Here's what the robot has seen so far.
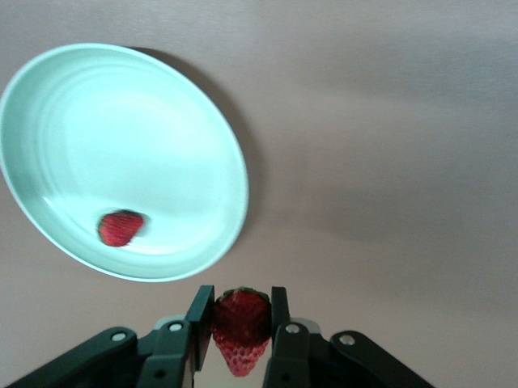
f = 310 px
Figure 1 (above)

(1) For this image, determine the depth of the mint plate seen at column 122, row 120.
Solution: Looks like 25 centimeters.
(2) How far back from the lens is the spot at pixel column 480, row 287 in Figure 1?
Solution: It's about 28 centimeters away.
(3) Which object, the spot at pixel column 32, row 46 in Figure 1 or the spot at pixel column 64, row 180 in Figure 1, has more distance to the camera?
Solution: The spot at pixel column 64, row 180 in Figure 1 is more distant.
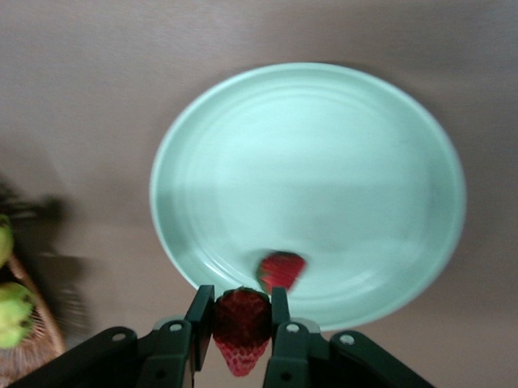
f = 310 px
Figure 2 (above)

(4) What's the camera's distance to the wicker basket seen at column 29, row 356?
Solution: Around 35 centimeters.
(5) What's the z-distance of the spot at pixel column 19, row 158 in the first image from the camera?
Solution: 25 centimeters, roughly.
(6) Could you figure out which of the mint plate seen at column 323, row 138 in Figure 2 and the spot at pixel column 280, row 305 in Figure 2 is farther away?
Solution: The mint plate seen at column 323, row 138 in Figure 2 is further away.
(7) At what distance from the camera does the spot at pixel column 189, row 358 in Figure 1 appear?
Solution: 10 centimeters, roughly.
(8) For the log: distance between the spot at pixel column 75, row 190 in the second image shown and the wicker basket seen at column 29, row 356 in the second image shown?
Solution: 23 centimeters or so.
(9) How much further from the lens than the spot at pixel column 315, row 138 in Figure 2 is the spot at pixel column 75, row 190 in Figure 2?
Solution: Estimated 5 centimeters.
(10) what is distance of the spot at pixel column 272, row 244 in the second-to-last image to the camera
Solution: Roughly 29 centimeters from the viewpoint.
